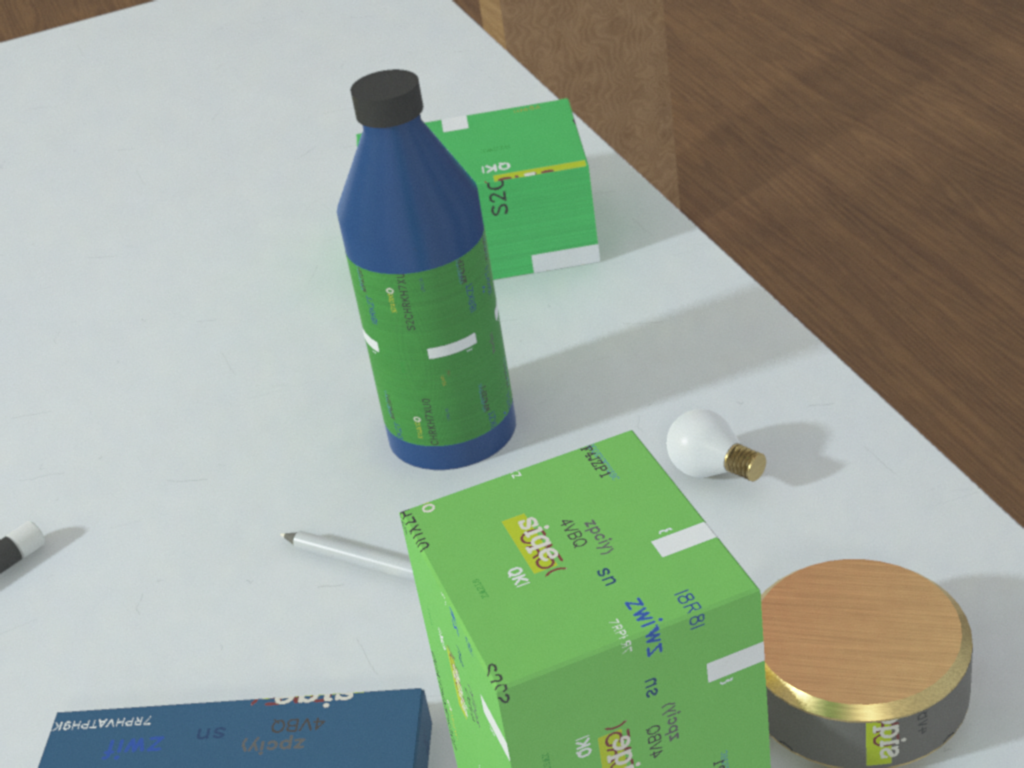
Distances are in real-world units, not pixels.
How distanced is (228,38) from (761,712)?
37.35 inches

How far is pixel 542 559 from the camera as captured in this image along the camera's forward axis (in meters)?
0.40

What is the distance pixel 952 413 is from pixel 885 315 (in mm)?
203

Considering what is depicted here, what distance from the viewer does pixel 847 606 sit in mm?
613

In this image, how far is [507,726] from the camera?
1.237ft

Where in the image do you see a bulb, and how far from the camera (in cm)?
(711,447), 72.0 cm

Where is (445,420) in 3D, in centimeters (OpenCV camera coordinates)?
(-3.1, 1.7, 75.3)

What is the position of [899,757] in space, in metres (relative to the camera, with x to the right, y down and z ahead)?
(0.142, 0.137, 0.585)

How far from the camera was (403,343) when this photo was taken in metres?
0.73

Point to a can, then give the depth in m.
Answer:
[864,664], 0.589 m

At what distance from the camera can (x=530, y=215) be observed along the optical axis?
882 mm

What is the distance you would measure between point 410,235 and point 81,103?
0.58m

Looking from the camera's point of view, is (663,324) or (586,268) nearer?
(663,324)

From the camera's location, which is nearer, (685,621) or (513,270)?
(685,621)

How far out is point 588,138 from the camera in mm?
1028

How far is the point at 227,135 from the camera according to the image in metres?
1.10

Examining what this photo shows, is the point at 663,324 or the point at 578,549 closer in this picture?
the point at 578,549

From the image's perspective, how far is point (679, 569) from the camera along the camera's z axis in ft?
1.29

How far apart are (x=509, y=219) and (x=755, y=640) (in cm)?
51.6
